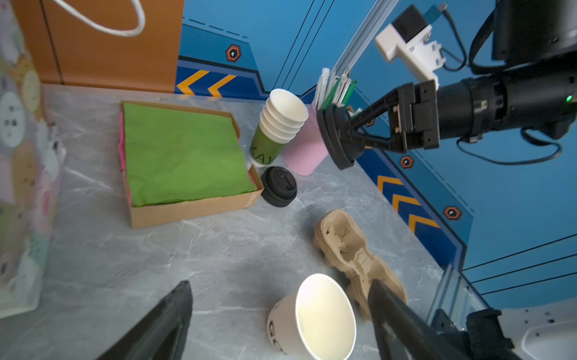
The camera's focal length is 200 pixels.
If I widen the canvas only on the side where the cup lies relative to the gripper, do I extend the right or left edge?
right

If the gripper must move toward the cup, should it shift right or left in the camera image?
right

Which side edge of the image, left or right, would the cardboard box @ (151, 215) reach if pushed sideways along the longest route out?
right

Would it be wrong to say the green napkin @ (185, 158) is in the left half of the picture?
no

